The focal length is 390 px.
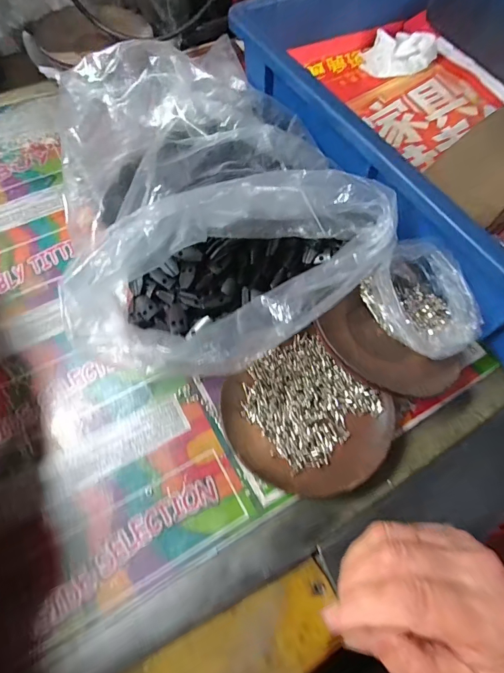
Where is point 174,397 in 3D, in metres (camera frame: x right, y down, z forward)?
(-0.056, 0.044, 0.277)

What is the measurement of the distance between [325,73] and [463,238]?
1.000 ft

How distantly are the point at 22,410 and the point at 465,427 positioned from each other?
315 millimetres

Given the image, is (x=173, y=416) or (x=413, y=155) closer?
(x=173, y=416)

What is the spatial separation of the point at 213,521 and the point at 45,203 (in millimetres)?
302

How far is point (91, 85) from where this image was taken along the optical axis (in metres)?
0.318

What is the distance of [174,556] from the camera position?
0.232 m

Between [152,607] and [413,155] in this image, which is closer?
[152,607]

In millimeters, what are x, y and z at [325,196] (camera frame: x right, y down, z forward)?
(55, -105, 289)

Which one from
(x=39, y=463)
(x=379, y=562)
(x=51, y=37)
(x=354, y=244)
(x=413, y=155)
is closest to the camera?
(x=379, y=562)

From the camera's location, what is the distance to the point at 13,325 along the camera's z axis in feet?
0.974

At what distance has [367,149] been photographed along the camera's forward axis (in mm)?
284

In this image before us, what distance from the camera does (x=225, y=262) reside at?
0.304 m

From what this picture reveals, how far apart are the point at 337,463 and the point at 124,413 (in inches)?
5.90

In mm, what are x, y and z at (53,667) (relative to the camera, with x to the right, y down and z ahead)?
(-108, 180, 210)

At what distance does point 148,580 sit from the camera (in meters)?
0.227

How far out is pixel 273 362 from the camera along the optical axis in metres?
0.278

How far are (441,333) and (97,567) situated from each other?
0.918ft

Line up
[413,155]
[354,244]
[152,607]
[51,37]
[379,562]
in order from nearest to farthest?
[379,562] < [152,607] < [354,244] < [413,155] < [51,37]

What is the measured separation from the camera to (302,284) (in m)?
0.274

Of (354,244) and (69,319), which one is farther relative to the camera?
(354,244)

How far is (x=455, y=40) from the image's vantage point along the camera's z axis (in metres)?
0.455

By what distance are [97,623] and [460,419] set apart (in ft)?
0.875
